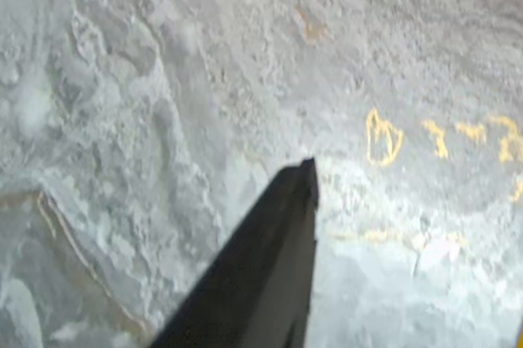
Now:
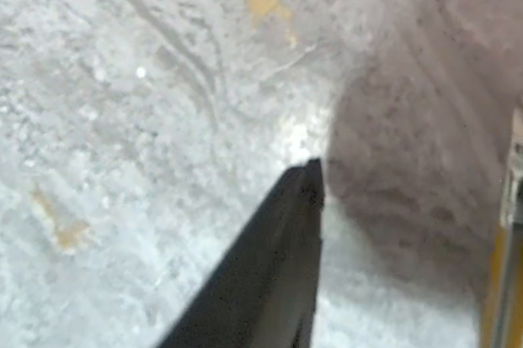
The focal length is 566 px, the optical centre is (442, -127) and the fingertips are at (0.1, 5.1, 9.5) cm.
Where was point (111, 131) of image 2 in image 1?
out of view
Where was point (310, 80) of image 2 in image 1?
out of view
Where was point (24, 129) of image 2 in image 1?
out of view
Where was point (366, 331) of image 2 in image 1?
[487, 97]
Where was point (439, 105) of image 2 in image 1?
out of view
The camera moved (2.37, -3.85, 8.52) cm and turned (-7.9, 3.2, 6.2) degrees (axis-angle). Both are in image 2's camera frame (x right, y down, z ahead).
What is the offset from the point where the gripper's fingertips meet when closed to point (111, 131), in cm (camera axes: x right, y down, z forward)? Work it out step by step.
In image 1: out of view, so can't triangulate
Estimated depth ≈ 11.1 cm
Right of the camera ≈ -6.5 cm
Down from the camera ≈ 4.7 cm
Offset = (right, down, depth) - fingertips = (-6.5, 4.7, 11.1) - (0.1, 5.1, 9.5) = (-6.6, -0.4, 1.6) cm
Between the fingers? no
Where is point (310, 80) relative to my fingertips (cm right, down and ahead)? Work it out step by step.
In image 1: out of view, so can't triangulate
Estimated depth ≈ 10.4 cm
Right of the camera ≈ -2.4 cm
Down from the camera ≈ 3.6 cm
Offset = (right, down, depth) - fingertips = (-2.4, 3.6, 10.4) - (0.1, 5.1, 9.5) = (-2.5, -1.5, 0.9) cm
Between the fingers? maybe
